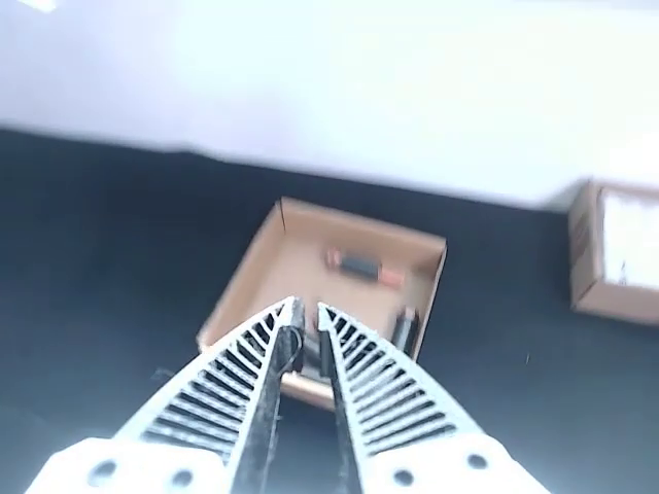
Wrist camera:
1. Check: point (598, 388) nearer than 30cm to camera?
No
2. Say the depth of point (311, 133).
~46.4cm
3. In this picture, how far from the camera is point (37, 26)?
~43.5cm
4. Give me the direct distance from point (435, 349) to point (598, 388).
~12.5cm
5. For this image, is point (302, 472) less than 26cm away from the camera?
No
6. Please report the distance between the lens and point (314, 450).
~34.8cm
